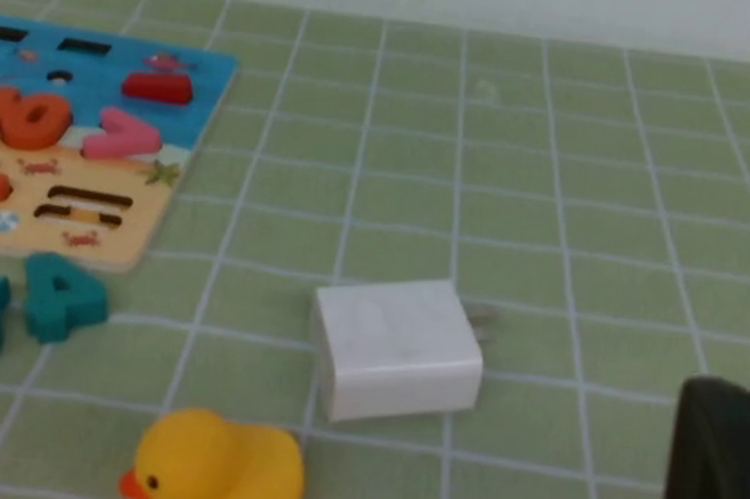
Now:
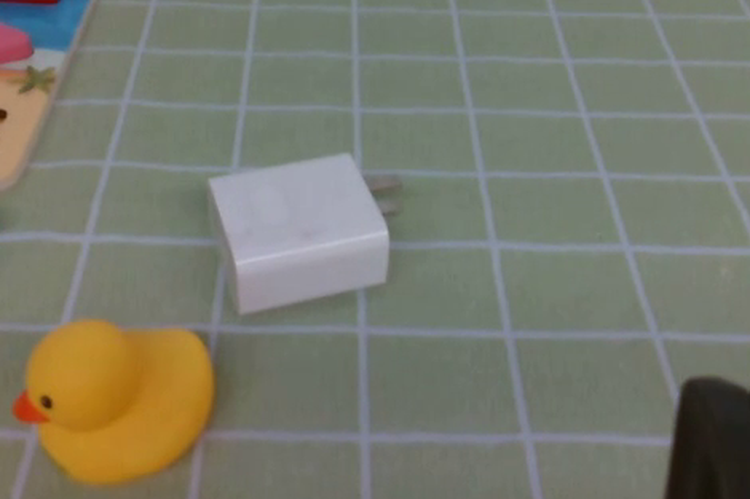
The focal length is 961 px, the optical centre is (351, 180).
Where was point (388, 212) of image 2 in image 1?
[482, 340]
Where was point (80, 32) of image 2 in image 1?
[204, 134]
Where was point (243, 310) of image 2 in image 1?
[335, 417]
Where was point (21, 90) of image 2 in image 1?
[147, 181]
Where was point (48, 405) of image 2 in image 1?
[154, 486]
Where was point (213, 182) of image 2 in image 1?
[320, 292]
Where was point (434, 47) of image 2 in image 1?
[533, 185]
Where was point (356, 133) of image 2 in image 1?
[453, 259]
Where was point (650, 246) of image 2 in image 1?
hidden
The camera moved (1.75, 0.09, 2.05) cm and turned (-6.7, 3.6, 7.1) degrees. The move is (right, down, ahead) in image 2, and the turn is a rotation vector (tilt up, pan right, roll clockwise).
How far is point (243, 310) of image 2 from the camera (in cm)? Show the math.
In image 1: (335, 417)
Lens distortion: small
Corrected for the turn = (335, 417) rotated by (6.7, -3.6, -7.1) degrees = (298, 305)
Parallax in x = 298 - 243 = 55 px
Pixels from centre = 298 - 351 = -53 px
Depth = (focal length * move right - pixels from centre * move ahead) / parallax = (961 * 1.75 - (-53) * 2.05) / 55 = (1681.75 - (-108.65)) / 55 = 1790.4 / 55 = 32.6 cm
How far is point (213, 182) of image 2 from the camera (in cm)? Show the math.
In image 1: (320, 292)
Lens distortion: small
Corrected for the turn = (320, 292) rotated by (6.7, -3.6, -7.1) degrees = (267, 186)
Parallax in x = 267 - 213 = 54 px
Pixels from centre = 267 - 351 = -84 px
Depth = (focal length * move right - pixels from centre * move ahead) / parallax = (961 * 1.75 - (-84) * 2.05) / 54 = (1681.75 - (-172.2)) / 54 = 1853.95 / 54 = 34.3 cm
